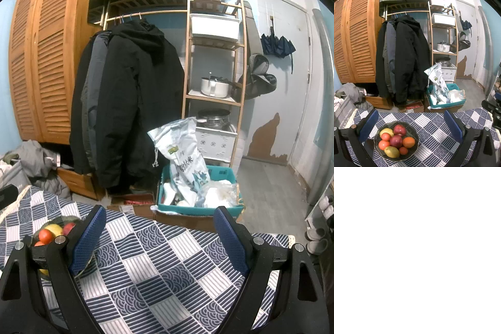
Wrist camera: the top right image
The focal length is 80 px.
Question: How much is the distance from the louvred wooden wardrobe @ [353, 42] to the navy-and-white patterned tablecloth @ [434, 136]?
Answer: approx 100.9 cm

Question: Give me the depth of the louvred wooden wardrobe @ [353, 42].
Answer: Somewhere near 50.0 cm.

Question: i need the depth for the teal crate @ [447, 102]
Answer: 65.4 cm from the camera.

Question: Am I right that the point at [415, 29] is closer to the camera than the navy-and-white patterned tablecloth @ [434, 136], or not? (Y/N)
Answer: N

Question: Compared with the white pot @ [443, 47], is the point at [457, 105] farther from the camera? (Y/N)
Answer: N

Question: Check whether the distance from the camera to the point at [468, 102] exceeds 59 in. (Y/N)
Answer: N

